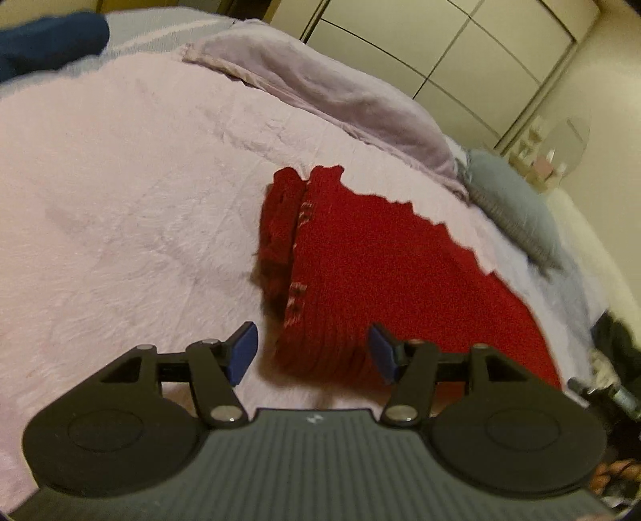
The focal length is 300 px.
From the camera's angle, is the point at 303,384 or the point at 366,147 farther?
the point at 366,147

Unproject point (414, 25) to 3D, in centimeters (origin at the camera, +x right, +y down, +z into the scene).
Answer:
(68.8, -162.9, 150.4)

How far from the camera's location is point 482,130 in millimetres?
1961

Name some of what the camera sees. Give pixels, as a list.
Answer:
- folded red knitted garment (400, 273)

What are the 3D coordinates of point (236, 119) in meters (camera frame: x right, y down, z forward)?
(-0.118, -0.210, 0.399)

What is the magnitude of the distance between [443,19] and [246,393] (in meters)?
2.360

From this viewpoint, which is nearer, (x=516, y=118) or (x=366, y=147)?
(x=366, y=147)

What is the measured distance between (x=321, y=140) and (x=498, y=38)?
7.059ft

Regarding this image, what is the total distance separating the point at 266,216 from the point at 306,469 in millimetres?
248

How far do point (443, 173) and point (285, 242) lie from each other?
0.605m

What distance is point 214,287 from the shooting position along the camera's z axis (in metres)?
0.206

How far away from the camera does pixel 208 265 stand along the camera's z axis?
21.6 cm

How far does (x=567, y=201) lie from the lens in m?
1.258

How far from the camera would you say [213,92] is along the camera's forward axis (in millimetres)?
422

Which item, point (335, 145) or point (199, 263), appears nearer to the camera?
point (199, 263)

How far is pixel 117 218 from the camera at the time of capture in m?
0.200

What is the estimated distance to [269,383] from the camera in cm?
17.3

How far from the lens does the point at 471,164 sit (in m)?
0.760
